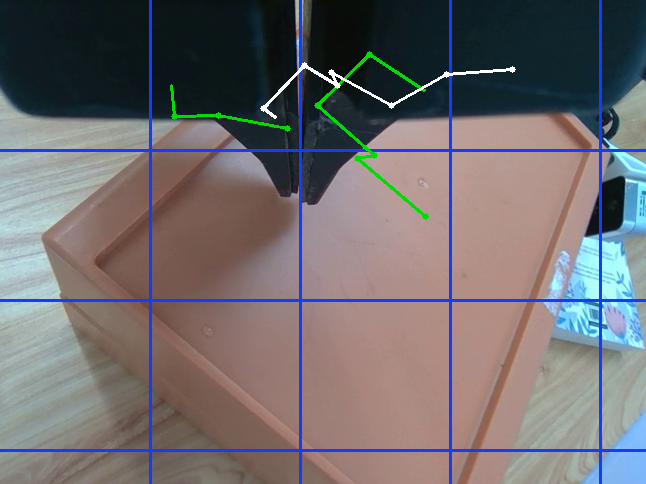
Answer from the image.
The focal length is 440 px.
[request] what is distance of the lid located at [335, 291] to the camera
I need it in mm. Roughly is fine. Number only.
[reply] 153
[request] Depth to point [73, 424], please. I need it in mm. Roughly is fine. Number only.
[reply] 221
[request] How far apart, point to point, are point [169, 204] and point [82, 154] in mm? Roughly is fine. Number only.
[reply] 175
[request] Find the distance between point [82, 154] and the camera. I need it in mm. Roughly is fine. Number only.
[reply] 268
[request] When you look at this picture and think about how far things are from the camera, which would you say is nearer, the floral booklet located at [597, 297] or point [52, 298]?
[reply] point [52, 298]
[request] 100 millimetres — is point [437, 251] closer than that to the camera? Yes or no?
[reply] no
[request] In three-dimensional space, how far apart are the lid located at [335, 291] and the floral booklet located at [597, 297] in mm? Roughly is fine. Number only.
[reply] 360
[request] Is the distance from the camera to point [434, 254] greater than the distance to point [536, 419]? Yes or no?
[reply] no
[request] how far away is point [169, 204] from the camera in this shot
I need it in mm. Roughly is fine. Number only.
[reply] 134
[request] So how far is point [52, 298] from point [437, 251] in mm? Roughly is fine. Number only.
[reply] 206
